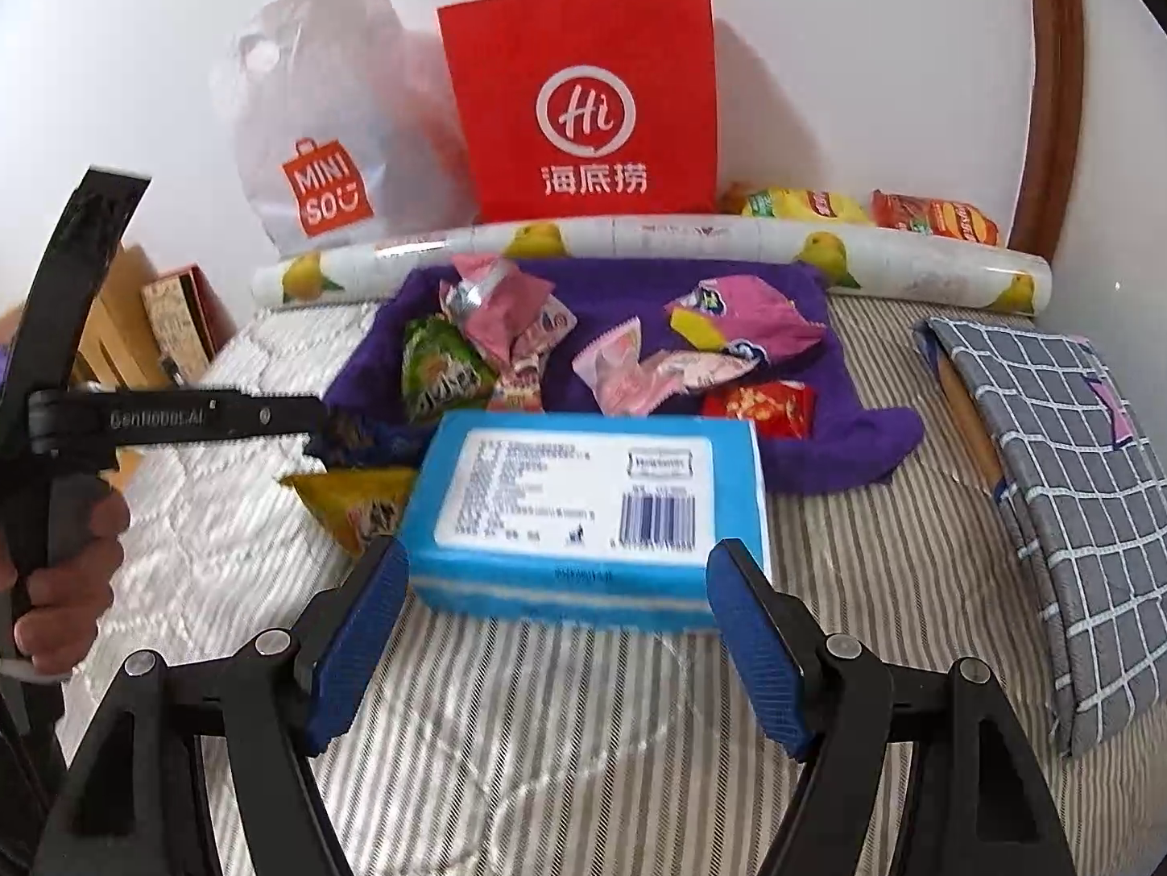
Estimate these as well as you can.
Query: With 12 o'clock as straight ahead, which is closer to the direction of the printed paper roll at <862, 260> for a viewer at the camera looking where it looks: 9 o'clock or 3 o'clock?
1) 3 o'clock
2) 9 o'clock
Result: 1
Query: Which side of the blue tissue pack at <562, 515>, left or right, should a spoon go if it must sit between the blue tissue pack at <562, 515> and the printed paper roll at <862, 260> in the picture?
1) right
2) left
Result: 1
Query: If you covered the left half of this photo with your hand, would most of the white plastic bag at <347, 140> still be visible?
1) no
2) yes
Result: 1
